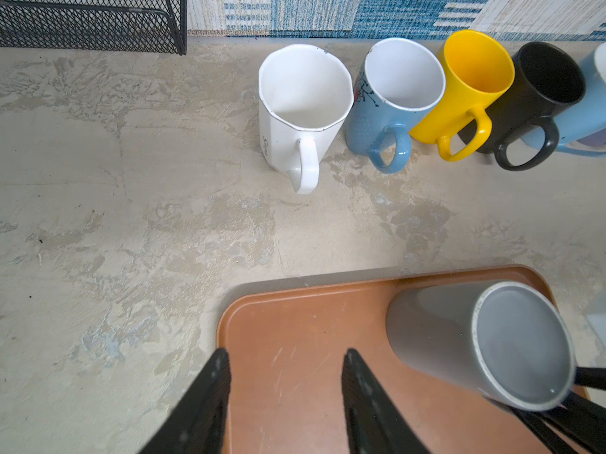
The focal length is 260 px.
Q1. If this photo were mirrored horizontally, on which side of the gripper would the yellow mug appear, left or right?
A1. left

Q2. Is there more horizontal room between the yellow mug and the left edge of the photo than between it and the right edge?
A2. yes

